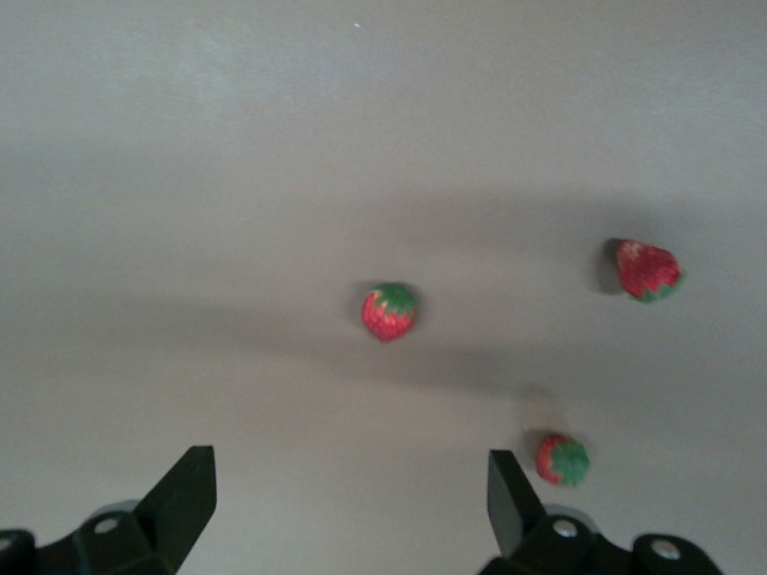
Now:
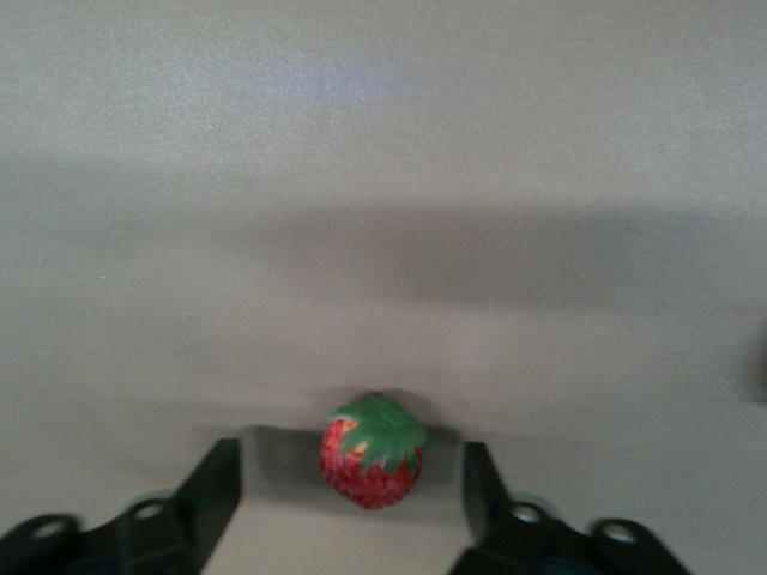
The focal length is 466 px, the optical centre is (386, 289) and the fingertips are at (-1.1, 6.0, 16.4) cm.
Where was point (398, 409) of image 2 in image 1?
[403, 289]
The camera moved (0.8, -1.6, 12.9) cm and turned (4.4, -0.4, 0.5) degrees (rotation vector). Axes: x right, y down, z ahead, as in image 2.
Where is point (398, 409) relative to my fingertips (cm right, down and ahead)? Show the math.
Same point in image 1: (403, 289)
Lens distortion: small
With the camera's turn undone = (403, 289) rotated by (-4.4, 0.4, -0.5) degrees = (406, 325)
Disparity in y = 325 - 409 = -84 px
Pixels from centre = 325 - 289 = 36 px
Depth = (focal length * move down - pixels from centre * move ahead) / disparity = (466 * (-1.6) - 36 * 12.9) / (-84) = (-745.6 - 464.4) / (-84) = -1210 / (-84) = 14.4 cm
Right of the camera = (x - centre x) * depth / focal length = (398 - 386) * 14.4 / 466 = 0.4 cm
Down from the camera = (y - centre y) * depth / focal length = (409 - 289) * 14.4 / 466 = 3.7 cm
From the fingertips = (right, down, depth) - fingertips = (0.4, 3.7, 14.4) - (-1.1, 6.0, 16.4) = (1.5, -2.3, -2.0) cm
Between the fingers? no
